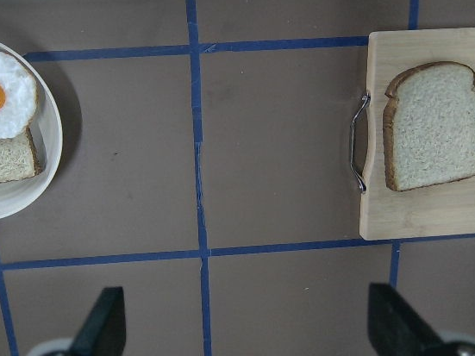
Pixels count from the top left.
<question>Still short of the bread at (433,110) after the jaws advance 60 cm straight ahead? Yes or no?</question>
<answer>No</answer>
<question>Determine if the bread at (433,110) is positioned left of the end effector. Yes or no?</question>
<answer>No</answer>
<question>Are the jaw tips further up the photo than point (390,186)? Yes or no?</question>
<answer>No</answer>
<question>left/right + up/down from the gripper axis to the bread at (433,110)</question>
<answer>22.4 cm right, 6.9 cm up</answer>
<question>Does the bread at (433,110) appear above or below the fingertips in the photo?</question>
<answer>Above</answer>
